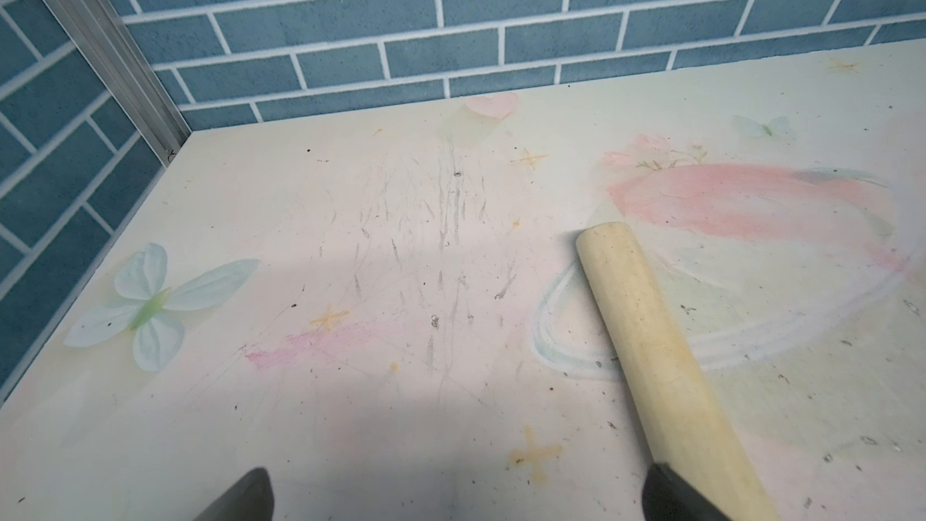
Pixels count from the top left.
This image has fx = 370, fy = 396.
Query: Is the separation between the handle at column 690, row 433 and the tool tip below 0.3 m?
a) No b) Yes
Result: b)
